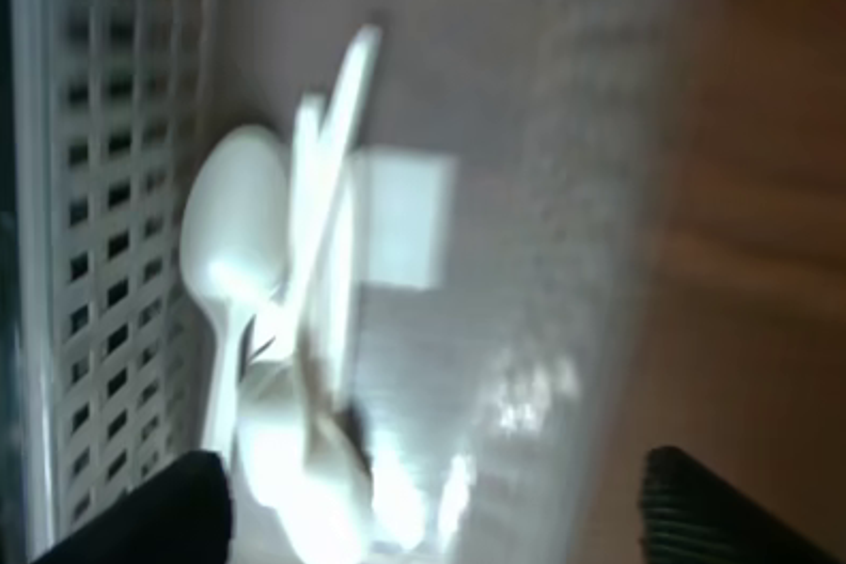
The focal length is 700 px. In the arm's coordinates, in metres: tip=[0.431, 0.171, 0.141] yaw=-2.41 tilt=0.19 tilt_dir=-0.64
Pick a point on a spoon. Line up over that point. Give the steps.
Spoon: at (231, 244)
Where the gripper would land: (442, 250)
Offset right in the image ≈ -0.069 m
Offset up in the image ≈ 0.004 m
Image right, in the arm's axes = (cos(yaw), sin(yaw)) = (cos(-2.41), sin(-2.41)) = (-0.744, -0.668)
Image up, in the arm's axes = (-sin(yaw), cos(yaw)) = (0.668, -0.744)
Move = offset right · image right + offset up · image up = -0.069 · (-0.744, -0.668) + 0.004 · (0.668, -0.744) = (0.054, 0.043) m
New position = tip + move = (0.431, 0.171) + (0.054, 0.043) = (0.485, 0.214) m
Length of the move = √(0.054² + 0.043²) = 0.069 m
Lined up before the move (within 0.02 m)? 0.069 ≥ 0.02, so no
